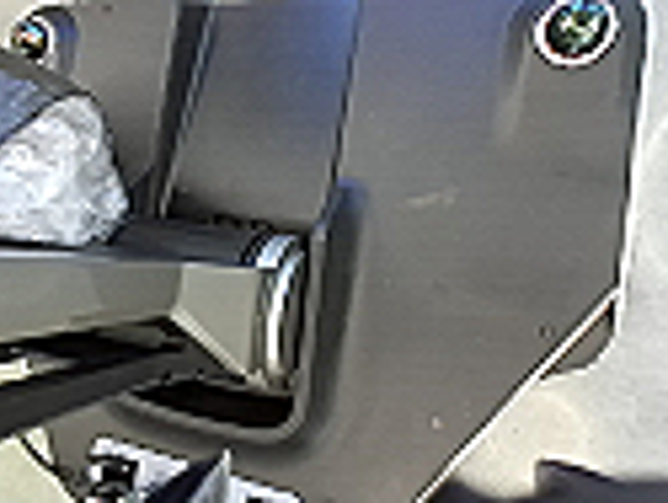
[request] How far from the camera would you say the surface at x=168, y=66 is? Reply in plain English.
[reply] Somewhere near 0.471 metres.
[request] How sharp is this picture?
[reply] Blurry and low resolution
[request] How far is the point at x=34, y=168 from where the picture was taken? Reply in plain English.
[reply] Its depth is about 0.298 metres.
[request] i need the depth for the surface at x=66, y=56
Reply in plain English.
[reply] It's 0.498 metres away.
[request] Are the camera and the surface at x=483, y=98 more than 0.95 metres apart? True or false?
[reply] false
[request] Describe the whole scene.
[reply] A large dark grey panel with round fasteners near its top fills most of the view, and a bar-like part with a shiny, curved end reaches in from the left. A crumpled, whitish-silver item sits at the left edge. Pale surfaces and some dark shapes show around the panel's right and lower edges.
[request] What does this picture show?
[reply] It shows a close-up of a dark grey panel with a recess, a bar with a shiny end, and a crumpled whitish-silver item at the left.
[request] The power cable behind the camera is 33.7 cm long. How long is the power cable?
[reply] 33.7 cm
